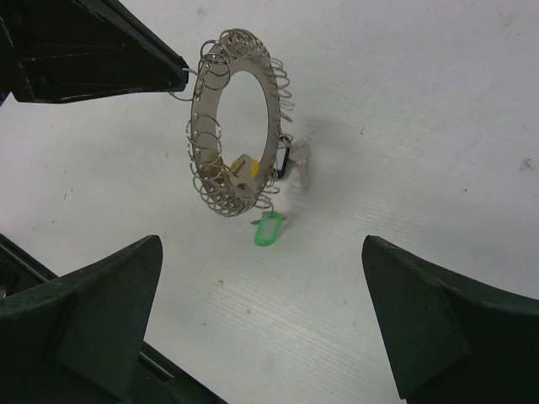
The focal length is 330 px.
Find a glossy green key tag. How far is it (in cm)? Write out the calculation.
Position in the image: (268, 227)
Endpoints: (262, 246), (273, 212)
Size in the image = sqrt((273 - 262)^2 + (246 - 212)^2) = 36 px
Actual size: about 3.8 cm
Depth = focal length * actual size / size in the image = 330 * 3.8 / 36 = 34.8 cm
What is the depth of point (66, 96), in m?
0.175
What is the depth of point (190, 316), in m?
0.377
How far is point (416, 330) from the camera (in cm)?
9.7
